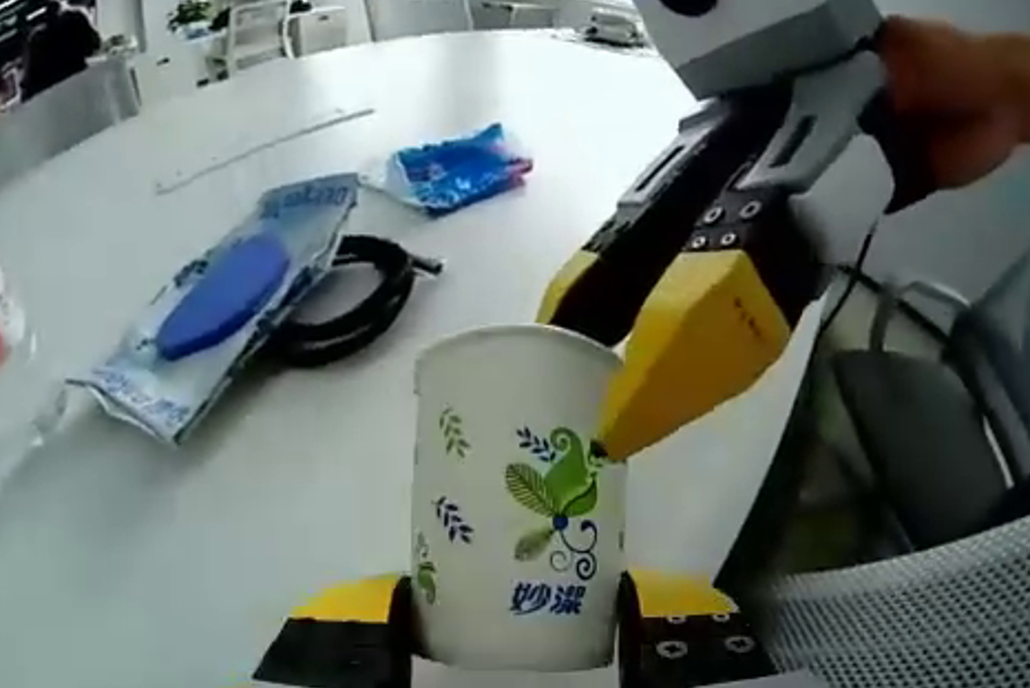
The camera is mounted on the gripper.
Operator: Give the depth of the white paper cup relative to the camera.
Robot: 9.3 centimetres
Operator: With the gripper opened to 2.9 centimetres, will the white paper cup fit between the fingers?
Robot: no
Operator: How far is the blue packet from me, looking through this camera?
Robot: 36.8 centimetres
